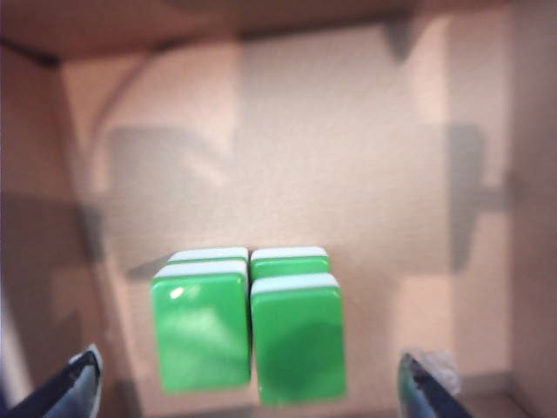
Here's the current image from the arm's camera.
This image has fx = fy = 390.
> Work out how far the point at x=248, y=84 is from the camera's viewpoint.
approximately 16.1 cm
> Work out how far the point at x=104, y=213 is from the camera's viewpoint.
approximately 17.0 cm
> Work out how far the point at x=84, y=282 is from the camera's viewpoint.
approximately 16.4 cm
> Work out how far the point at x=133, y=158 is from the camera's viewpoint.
approximately 16.6 cm
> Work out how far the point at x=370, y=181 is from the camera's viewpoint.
approximately 17.3 cm
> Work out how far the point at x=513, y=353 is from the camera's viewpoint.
approximately 19.1 cm
